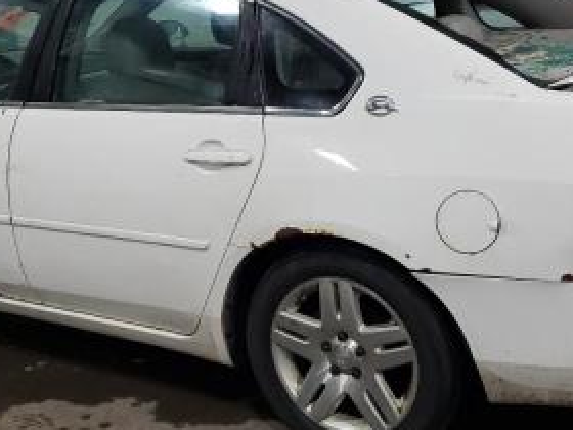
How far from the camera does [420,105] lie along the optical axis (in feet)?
8.62

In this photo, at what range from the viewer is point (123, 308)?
3191mm

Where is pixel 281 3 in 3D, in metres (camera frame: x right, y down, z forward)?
(-0.02, -0.61, 2.89)

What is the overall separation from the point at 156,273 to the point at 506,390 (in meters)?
1.08

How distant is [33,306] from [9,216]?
0.35 metres

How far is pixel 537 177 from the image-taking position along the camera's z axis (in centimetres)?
244

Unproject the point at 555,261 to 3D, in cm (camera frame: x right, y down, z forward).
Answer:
(65, 11, 244)

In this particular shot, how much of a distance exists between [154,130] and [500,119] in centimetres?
103

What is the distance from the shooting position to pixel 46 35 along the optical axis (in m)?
3.33

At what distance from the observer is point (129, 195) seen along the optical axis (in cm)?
301

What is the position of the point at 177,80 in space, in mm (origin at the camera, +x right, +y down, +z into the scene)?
(-332, -406, 3058)

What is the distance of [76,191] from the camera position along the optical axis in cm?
312

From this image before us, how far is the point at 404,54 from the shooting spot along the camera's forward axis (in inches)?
106

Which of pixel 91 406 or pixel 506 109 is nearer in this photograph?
pixel 506 109

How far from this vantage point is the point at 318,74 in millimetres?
2801

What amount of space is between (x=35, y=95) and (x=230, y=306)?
97 cm

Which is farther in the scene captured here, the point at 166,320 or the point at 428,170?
the point at 166,320

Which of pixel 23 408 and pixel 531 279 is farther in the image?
pixel 23 408

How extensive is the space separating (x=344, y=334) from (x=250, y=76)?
0.78 metres

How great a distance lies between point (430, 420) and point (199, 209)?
34.3 inches

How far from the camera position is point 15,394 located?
11.4 ft
